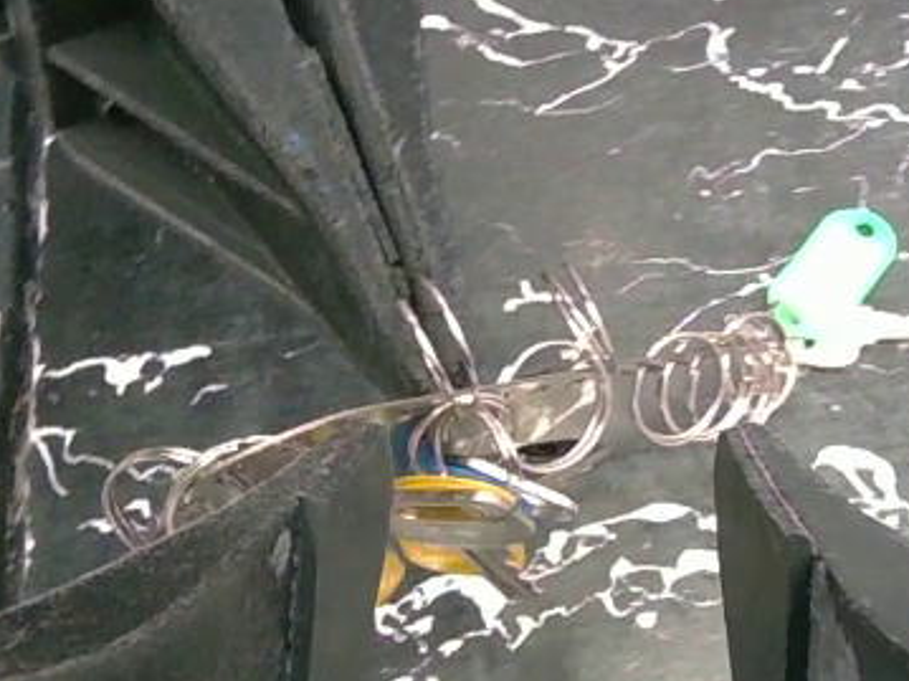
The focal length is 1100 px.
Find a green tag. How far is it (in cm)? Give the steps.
Pixel: (829, 277)
Edges: (801, 248), (864, 299)
Size in the image = sqrt((864 - 801)**2 + (299 - 248)**2) = 81 px
True size ~ 2.3 cm
Distance = focal length * true size / size in the image = 1100 * 2.3 / 81 = 31.2 cm
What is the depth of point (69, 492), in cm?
27.1
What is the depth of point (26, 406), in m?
0.282
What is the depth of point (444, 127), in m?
0.326
